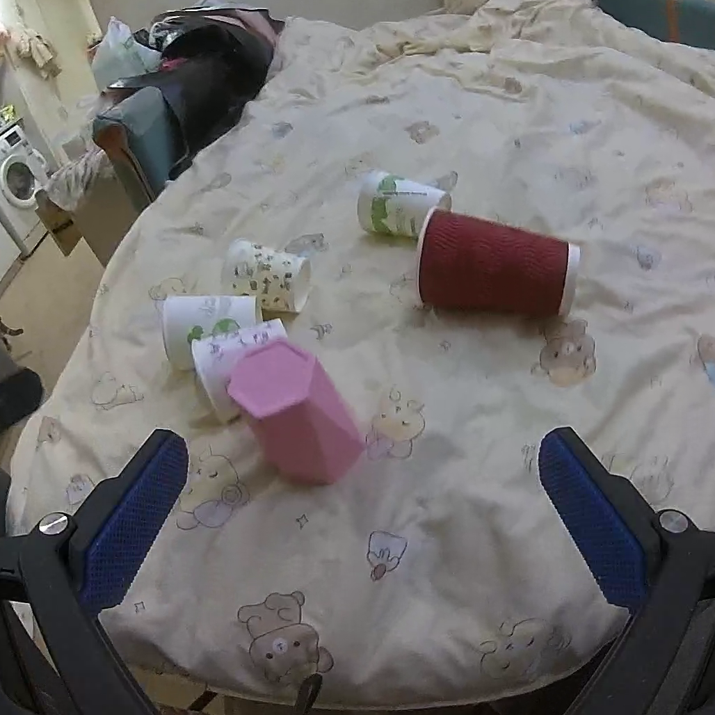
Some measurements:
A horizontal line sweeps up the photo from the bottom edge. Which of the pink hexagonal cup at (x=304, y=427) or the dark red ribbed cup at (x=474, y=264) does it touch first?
the pink hexagonal cup

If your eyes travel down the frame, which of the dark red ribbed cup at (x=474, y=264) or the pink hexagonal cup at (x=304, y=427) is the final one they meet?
the pink hexagonal cup

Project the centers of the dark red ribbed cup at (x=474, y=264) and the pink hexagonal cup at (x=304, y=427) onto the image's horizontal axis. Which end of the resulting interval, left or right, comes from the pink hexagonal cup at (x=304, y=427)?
left

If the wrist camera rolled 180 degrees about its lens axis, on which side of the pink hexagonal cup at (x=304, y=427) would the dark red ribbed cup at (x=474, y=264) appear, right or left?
left

